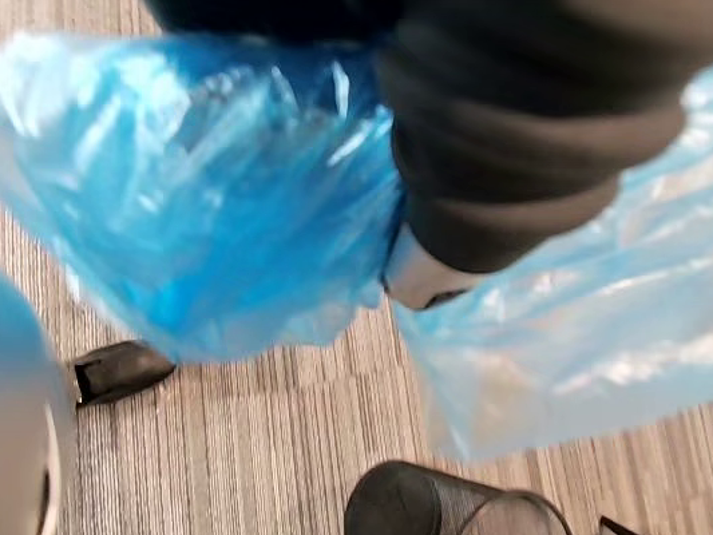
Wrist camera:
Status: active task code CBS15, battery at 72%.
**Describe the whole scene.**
The camera looks down at a floor with beige and grey stripes. Shiny translucent blue plastic fills much of the upper part of the view, next to a dark, ribbed, blurry object. A black mesh container is at the bottom, and a dark object rests on the floor at the left.

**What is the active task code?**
The active task code is CBS15.

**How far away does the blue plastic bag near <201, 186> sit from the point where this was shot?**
9cm

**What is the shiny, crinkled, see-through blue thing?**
A plastic bag

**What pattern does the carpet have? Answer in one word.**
Striped

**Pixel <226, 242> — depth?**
10cm

